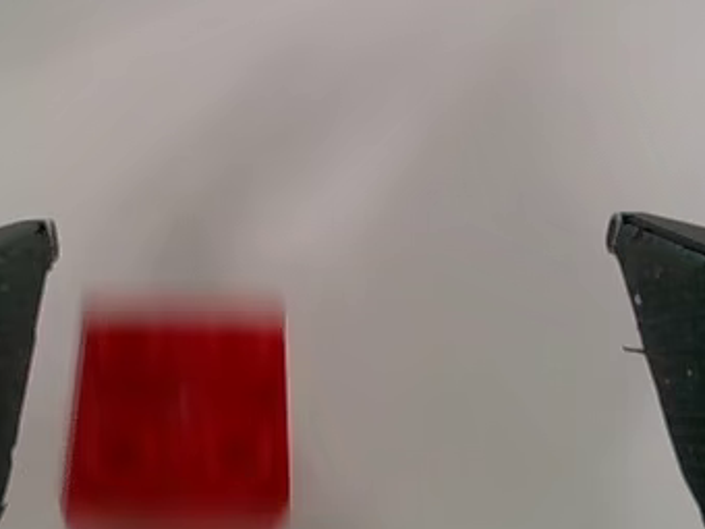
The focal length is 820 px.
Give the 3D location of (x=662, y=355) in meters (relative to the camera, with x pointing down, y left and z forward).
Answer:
(0.010, -0.035, 0.096)

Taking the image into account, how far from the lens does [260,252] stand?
170 millimetres

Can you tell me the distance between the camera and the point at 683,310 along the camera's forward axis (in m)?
0.091

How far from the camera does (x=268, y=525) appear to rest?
117 millimetres

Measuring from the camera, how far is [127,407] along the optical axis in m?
0.113

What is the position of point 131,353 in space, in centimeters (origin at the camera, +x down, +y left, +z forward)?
(1.3, 3.2, 11.8)

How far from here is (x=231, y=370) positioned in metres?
0.118

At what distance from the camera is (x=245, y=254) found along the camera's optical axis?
0.170 meters

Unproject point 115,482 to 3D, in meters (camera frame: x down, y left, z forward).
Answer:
(0.028, 0.031, 0.108)

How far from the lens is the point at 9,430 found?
3.41 inches

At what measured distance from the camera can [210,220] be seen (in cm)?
17.4

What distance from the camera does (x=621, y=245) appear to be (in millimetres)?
106
